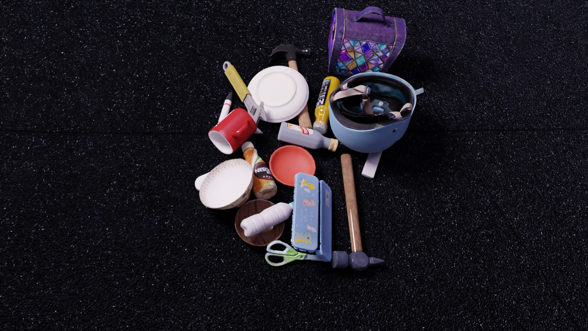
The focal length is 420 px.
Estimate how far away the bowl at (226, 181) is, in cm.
102.4
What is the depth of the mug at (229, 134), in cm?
109.4
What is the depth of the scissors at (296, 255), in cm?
100.1
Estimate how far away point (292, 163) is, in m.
1.093
